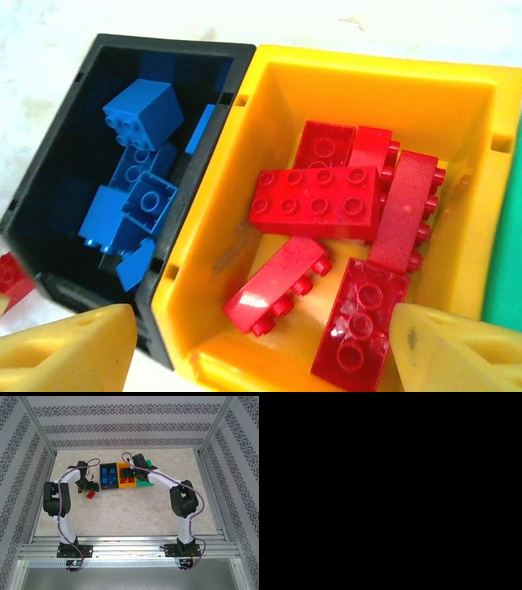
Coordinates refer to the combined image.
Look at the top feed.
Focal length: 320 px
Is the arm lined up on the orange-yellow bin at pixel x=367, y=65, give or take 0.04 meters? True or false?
False.
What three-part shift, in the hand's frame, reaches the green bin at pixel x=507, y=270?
Right: 0.082 meters, up: 0.005 meters and forward: 0.016 meters.
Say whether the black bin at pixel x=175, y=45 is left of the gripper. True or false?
True.
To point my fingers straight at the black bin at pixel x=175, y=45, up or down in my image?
Up.
